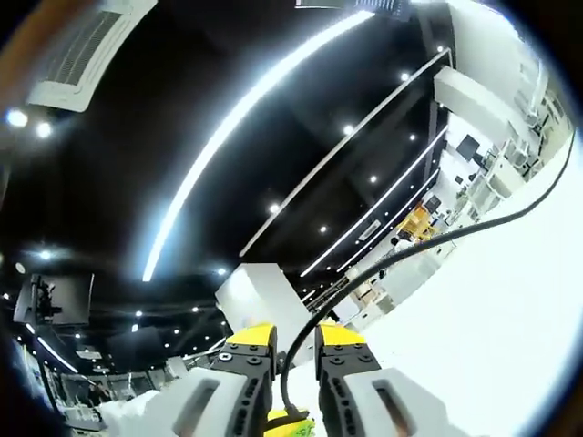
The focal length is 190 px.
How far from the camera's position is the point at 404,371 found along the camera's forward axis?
239mm

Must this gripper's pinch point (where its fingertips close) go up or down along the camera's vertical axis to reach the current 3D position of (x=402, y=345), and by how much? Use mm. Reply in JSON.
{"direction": "down", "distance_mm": 227}

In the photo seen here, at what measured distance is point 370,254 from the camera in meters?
4.975

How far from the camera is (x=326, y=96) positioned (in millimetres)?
2028

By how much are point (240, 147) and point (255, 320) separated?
254.7cm

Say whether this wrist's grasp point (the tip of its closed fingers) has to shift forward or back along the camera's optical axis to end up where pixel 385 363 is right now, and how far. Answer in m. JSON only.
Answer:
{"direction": "forward", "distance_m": 0.205}

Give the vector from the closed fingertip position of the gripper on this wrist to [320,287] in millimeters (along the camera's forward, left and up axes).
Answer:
(5111, -704, -1509)

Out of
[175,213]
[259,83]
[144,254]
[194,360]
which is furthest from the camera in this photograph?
[194,360]

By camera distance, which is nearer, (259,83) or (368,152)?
(259,83)

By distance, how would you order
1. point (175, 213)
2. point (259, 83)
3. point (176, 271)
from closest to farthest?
point (259, 83) < point (175, 213) < point (176, 271)

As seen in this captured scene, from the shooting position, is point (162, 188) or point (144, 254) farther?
point (144, 254)

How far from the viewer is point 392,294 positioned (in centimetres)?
127.2

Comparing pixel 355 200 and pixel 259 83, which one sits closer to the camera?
pixel 259 83

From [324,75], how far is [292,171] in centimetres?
150.1

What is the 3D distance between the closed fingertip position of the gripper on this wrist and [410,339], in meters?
0.414

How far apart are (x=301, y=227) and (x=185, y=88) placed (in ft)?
10.377

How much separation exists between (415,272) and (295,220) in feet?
8.601

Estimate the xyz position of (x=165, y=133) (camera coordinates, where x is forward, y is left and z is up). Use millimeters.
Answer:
(1428, 1305, 993)

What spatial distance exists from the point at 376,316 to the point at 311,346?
1.169 metres

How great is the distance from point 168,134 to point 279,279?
10.071 ft

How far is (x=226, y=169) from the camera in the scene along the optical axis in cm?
218.8

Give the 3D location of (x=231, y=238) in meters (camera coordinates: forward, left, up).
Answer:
(3.074, 1.041, -0.121)

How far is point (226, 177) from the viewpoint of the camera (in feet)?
7.466

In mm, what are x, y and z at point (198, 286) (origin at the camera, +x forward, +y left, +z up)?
(3336, 1893, -1073)

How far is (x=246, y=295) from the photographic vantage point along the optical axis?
2.987 m

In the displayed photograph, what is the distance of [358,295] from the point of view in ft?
9.210

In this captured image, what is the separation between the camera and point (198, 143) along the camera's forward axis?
5.682 ft
